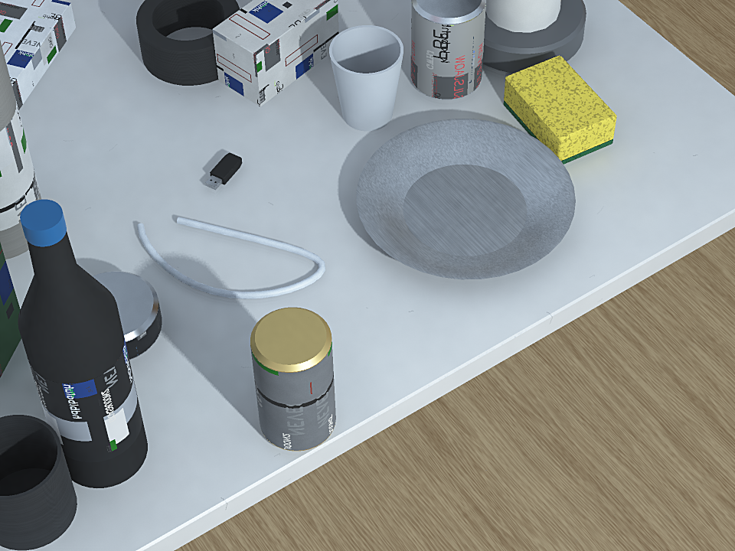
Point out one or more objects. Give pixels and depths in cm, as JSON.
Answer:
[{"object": "bottle", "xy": [79, 357], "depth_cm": 115.8}, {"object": "plate", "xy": [465, 199], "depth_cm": 149.5}]

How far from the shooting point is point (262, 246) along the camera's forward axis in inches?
57.69

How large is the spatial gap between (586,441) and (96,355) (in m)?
1.400

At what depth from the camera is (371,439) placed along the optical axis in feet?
8.022

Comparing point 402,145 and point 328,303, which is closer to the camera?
point 328,303

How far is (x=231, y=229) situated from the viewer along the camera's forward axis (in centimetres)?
147.1

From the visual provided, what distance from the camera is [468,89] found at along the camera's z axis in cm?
158.3

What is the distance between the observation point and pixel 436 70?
1.556 metres

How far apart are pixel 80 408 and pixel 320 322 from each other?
0.666 feet

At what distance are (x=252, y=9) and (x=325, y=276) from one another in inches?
12.38

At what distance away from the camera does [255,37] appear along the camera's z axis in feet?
5.079

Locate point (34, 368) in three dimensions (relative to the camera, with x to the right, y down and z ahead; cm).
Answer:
(-25.6, 7.2, 118.5)

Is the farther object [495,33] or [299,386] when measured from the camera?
[495,33]

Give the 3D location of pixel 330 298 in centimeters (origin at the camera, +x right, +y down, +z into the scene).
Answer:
(-3.4, 2.1, 142.4)

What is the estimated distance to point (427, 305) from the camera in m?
1.416

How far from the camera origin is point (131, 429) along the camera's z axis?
4.144 ft

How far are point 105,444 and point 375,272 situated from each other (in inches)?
12.77

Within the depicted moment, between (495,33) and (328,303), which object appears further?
(495,33)
